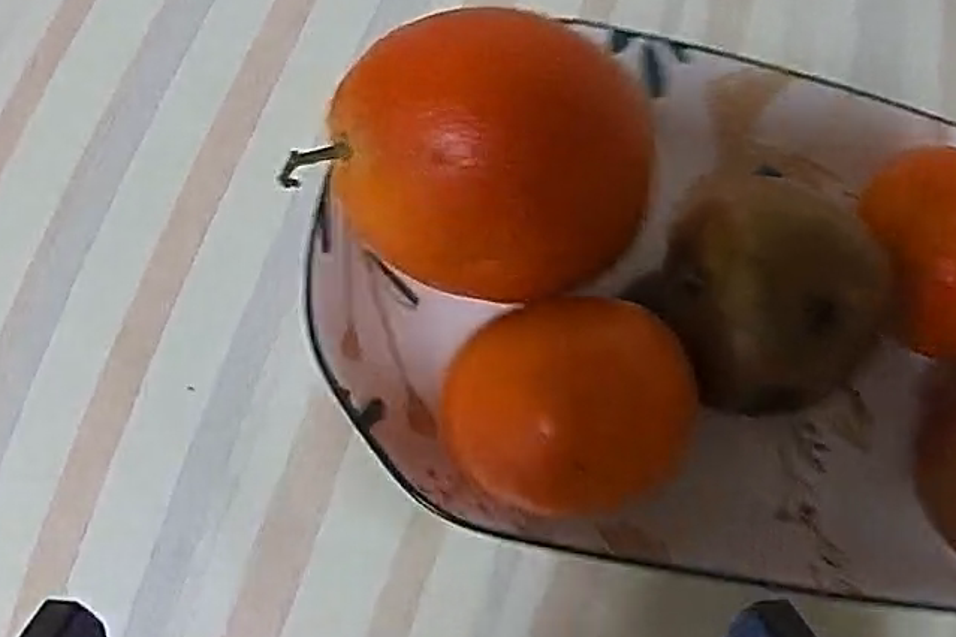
In terms of the image's left and right, which way does the plate at (799, 501) go to reach the orange at (567, 405)? Left.
Can you confirm whether the orange at (567, 405) is wider than 3 cm? Yes.
in the photo, does the plate at (799, 501) have to go down or up to get to the orange at (567, 405)? Up.
